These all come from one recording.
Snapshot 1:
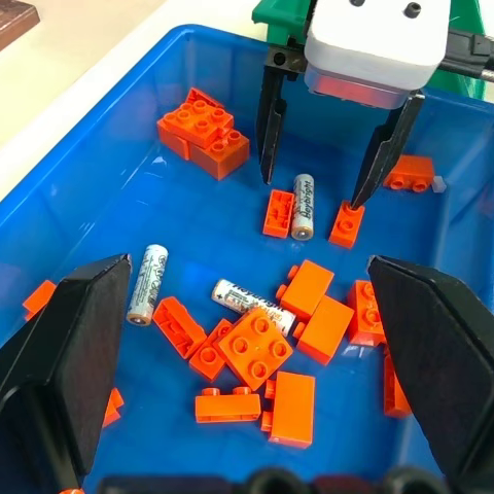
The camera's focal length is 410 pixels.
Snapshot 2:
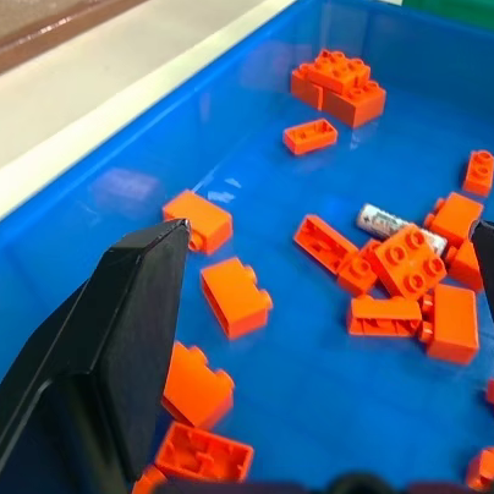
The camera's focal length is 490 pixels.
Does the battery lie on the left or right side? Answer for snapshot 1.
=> left
